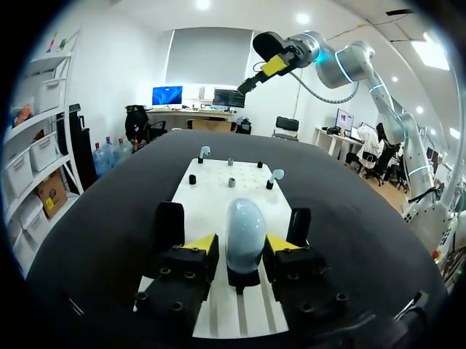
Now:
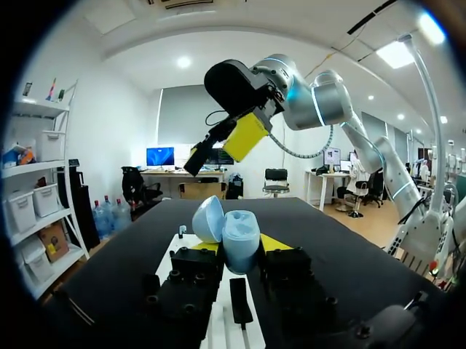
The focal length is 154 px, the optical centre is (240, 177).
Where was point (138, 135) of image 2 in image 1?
[145, 75]
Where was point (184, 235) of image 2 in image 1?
[203, 160]
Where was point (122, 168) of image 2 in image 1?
[126, 107]
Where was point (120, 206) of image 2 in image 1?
[122, 145]
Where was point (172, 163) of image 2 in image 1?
[179, 102]
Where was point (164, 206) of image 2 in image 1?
[171, 137]
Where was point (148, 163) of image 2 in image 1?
[153, 103]
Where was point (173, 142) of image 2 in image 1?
[182, 82]
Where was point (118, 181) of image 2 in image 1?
[121, 121]
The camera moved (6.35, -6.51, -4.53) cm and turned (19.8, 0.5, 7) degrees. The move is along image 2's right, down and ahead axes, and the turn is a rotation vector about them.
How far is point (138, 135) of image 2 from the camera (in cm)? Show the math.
Match in image 1: (145, 75)
Lens distortion: too large to triangulate
Depth by eye ≈ 245.4 cm
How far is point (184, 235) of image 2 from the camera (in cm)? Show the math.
Match in image 1: (203, 160)
Lens distortion: too large to triangulate
Depth by eye ≈ 35.2 cm
